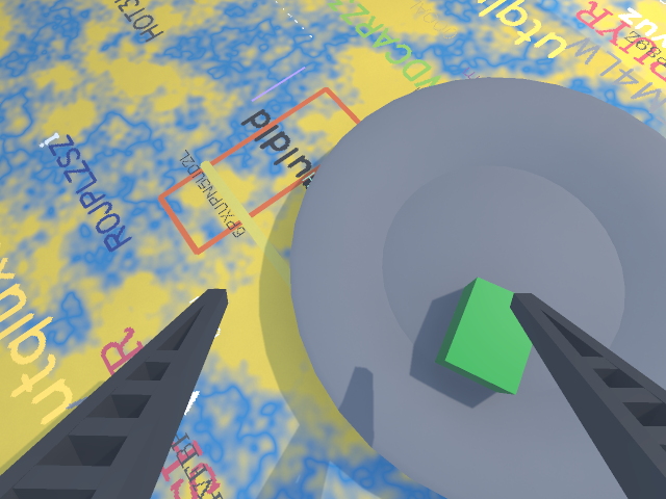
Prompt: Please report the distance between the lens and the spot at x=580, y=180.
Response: About 18.0 centimeters from the camera.

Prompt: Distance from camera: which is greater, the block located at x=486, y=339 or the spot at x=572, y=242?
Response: The more distant is the spot at x=572, y=242.

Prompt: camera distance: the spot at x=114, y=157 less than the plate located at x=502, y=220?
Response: No

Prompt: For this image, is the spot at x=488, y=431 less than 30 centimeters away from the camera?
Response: Yes

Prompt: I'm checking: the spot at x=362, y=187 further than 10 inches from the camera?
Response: No

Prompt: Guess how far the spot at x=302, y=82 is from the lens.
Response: Around 21.6 centimeters.

